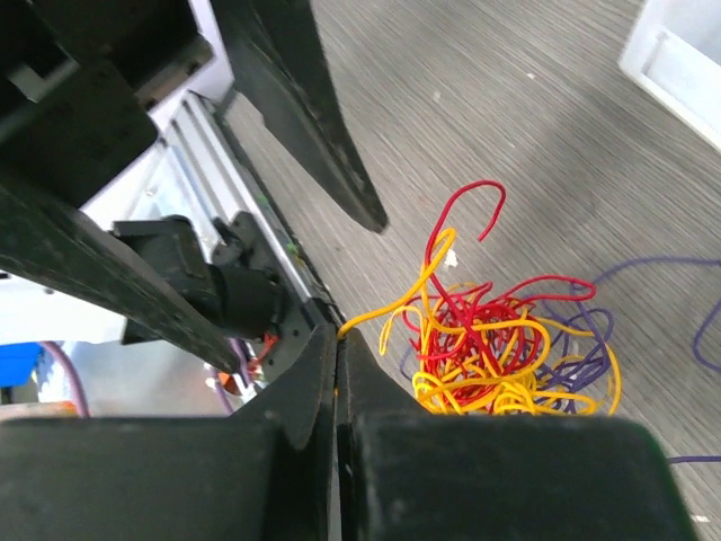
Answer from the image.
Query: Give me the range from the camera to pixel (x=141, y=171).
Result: It's about 635 mm away.
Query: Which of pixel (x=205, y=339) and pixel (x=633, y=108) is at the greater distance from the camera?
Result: That's pixel (x=633, y=108).
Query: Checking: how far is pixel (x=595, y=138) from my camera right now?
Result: Somewhere near 285 mm.
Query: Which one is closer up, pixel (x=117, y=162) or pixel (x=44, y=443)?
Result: Pixel (x=44, y=443), by the look of it.
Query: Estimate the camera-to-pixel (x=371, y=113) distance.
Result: Its depth is about 399 mm.
